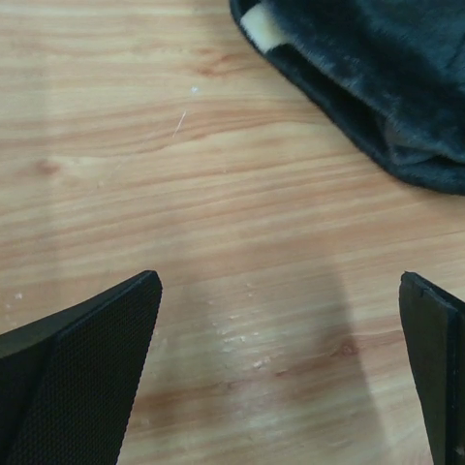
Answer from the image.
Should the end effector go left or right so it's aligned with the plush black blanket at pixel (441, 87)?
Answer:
right
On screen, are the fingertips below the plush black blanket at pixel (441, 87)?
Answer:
yes
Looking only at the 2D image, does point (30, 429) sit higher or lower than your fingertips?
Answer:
lower
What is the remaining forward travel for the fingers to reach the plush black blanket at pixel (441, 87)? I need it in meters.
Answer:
0.086 m
